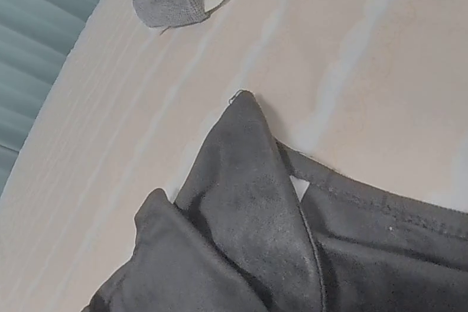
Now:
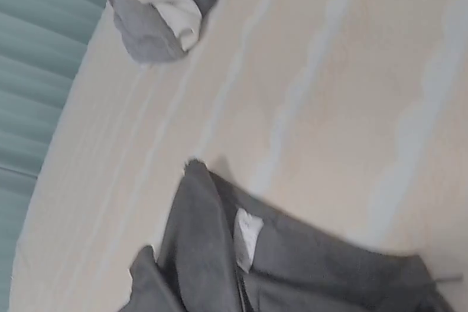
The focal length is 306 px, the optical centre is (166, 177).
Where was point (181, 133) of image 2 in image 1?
[198, 94]
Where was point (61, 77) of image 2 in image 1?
[55, 52]
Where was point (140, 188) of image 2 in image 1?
[141, 154]
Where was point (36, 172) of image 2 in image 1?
[18, 146]
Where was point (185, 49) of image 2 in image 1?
[208, 10]
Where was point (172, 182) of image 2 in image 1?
[185, 146]
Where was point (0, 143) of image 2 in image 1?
out of view
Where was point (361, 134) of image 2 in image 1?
[438, 88]
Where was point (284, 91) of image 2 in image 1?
[336, 45]
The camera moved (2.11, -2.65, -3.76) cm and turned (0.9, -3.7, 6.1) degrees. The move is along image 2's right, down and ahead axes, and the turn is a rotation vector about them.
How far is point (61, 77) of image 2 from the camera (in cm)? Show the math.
Match in image 1: (55, 52)
Lens distortion: too large to triangulate
Depth ≈ 149.8 cm
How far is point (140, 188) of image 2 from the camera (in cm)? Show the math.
Match in image 1: (141, 154)
Lens distortion: small
Corrected for the turn = (141, 154) rotated by (-0.9, 3.7, -6.1) degrees = (159, 161)
Disparity in y = 161 − 188 = -27 px
Pixels from centre = 161 − 177 = -16 px
Depth = (focal length × move down − pixels from centre × move ahead) / disparity = (306 × (-2.65) − (-16) × (-3.76)) / (-27) = (-810.9 − 60.16) / (-27) = -871.06 / (-27) = 32.3 cm
